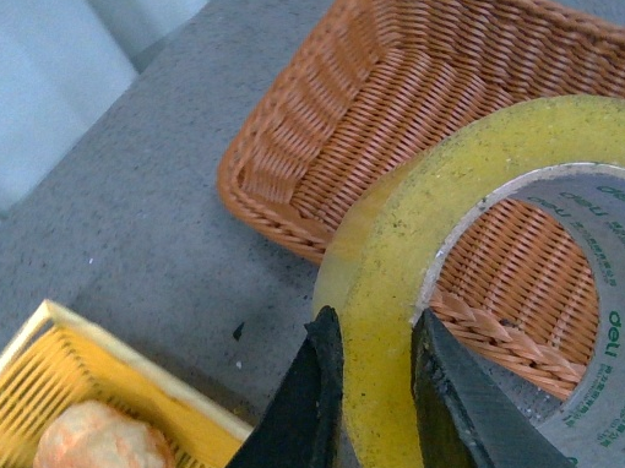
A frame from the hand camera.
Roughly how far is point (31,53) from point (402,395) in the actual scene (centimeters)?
35.2
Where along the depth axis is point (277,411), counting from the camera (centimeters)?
7.1
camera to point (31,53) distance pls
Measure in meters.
0.335
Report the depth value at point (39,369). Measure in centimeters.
28.6
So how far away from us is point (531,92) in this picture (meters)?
0.360
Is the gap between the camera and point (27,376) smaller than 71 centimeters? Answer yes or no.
yes
